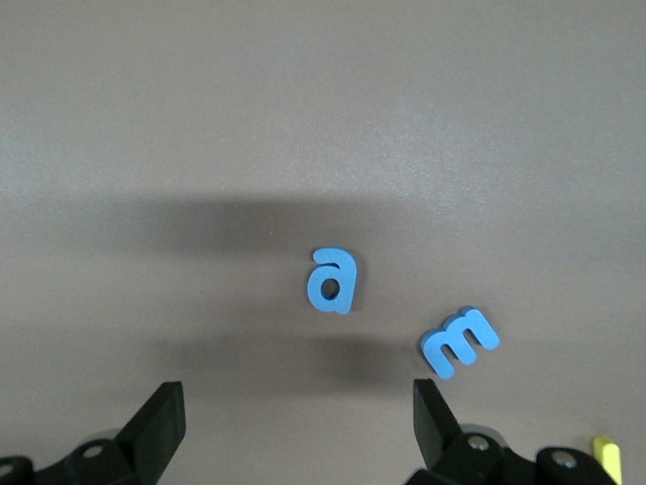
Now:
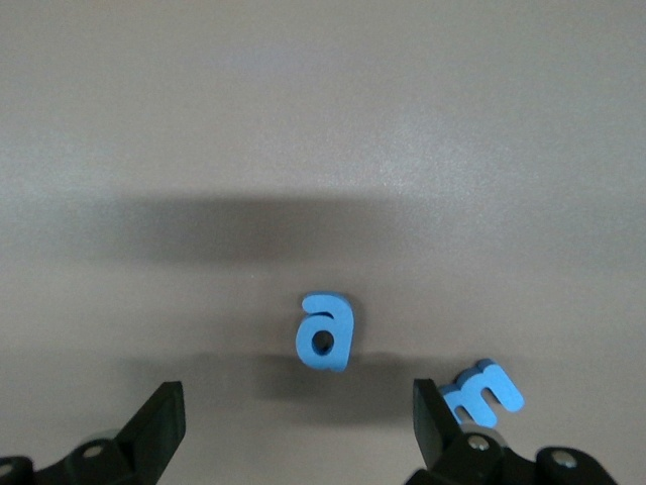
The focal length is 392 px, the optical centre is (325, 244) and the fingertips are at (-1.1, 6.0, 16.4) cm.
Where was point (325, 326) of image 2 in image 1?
[332, 275]
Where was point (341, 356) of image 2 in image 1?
[345, 300]
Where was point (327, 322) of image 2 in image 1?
[334, 272]
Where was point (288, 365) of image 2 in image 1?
[298, 317]
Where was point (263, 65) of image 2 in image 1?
[274, 60]
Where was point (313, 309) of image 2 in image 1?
[322, 260]
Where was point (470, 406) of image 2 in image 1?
[453, 344]
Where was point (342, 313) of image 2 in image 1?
[347, 264]
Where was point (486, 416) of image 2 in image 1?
[466, 353]
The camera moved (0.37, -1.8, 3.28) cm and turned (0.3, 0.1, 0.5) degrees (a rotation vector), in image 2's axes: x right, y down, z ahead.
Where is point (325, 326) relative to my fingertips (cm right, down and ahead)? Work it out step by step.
In image 1: (332, 275)
Lens distortion: small
Without the rotation = (332, 275) rotated by (-0.3, -0.1, -0.5) degrees = (332, 277)
Shift in y = 277 - 326 = -49 px
Pixels from centre = 277 - 244 = 33 px
Depth = (focal length * move down - pixels from centre * move ahead) / shift = (392 * (-1.8) - 33 * 3.28) / (-49) = (-705.6 - 108.24) / (-49) = -813.84 / (-49) = 16.6 cm
Right of the camera = (x - centre x) * depth / focal length = (325 - 325) * 16.6 / 392 = 0.0 cm
Down from the camera = (y - centre y) * depth / focal length = (326 - 244) * 16.6 / 392 = 3.5 cm
From the fingertips = (right, down, depth) - fingertips = (0.0, 3.5, 16.6) - (-1.1, 6.0, 16.4) = (1.1, -2.5, 0.2) cm
Between the fingers? no
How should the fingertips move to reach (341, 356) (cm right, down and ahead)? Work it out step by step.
In image 1: (345, 300)
Lens distortion: small
Without the rotation = (345, 300) rotated by (-0.3, -0.1, -0.5) degrees = (345, 302)
Shift in y = 302 - 356 = -54 px
Pixels from centre = 302 - 244 = 58 px
Depth = (focal length * move down - pixels from centre * move ahead) / shift = (392 * (-1.8) - 58 * 3.28) / (-54) = (-705.6 - 190.24) / (-54) = -895.84 / (-54) = 16.6 cm
Right of the camera = (x - centre x) * depth / focal length = (341 - 325) * 16.6 / 392 = 0.7 cm
Down from the camera = (y - centre y) * depth / focal length = (356 - 244) * 16.6 / 392 = 4.7 cm
From the fingertips = (right, down, depth) - fingertips = (0.7, 4.7, 16.6) - (-1.1, 6.0, 16.4) = (1.8, -1.3, 0.2) cm
Between the fingers? maybe
